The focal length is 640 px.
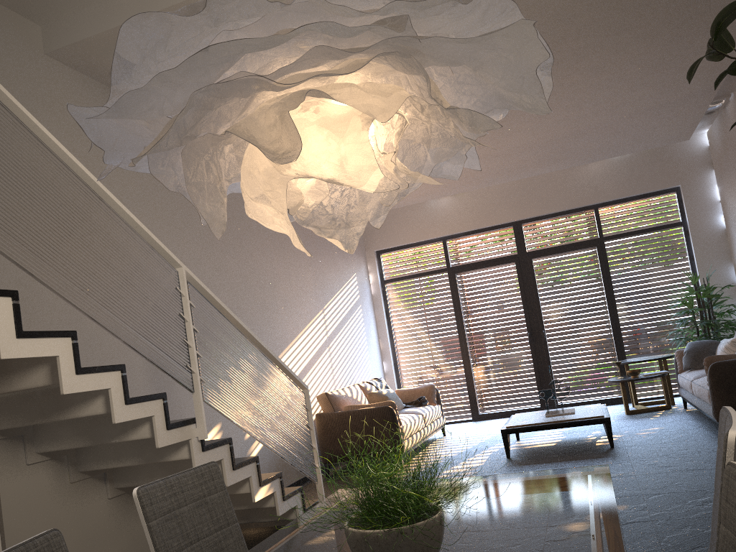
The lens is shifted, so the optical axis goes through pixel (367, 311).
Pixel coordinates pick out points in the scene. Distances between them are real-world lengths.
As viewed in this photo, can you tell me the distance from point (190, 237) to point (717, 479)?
4.71m

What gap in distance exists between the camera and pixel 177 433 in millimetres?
3463

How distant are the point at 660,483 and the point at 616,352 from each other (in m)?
4.91

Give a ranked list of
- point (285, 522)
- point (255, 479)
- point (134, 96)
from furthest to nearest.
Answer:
1. point (285, 522)
2. point (255, 479)
3. point (134, 96)

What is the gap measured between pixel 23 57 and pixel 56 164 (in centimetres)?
173

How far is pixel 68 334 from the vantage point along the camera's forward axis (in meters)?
2.84

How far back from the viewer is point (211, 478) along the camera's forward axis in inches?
89.4

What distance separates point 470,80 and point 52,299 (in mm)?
3335

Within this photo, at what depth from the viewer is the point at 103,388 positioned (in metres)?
3.00

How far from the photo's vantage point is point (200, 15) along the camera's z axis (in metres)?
1.17

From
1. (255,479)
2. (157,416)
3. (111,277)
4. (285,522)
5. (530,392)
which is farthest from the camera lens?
(530,392)

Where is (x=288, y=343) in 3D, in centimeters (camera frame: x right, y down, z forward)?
(-88, 36, 703)

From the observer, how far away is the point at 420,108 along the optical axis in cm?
149

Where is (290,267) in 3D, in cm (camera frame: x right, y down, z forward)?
(-90, -51, 744)

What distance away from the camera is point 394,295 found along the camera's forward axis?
10.3 meters

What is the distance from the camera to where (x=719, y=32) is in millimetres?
3730

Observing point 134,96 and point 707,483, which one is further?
point 707,483

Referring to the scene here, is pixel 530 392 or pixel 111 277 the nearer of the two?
pixel 111 277

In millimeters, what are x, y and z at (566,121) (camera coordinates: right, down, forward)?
(2170, -2074, 6949)

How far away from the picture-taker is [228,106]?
55.3 inches

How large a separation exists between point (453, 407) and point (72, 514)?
22.6 feet

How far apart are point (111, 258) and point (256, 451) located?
326 cm

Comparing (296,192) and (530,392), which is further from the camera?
(530,392)
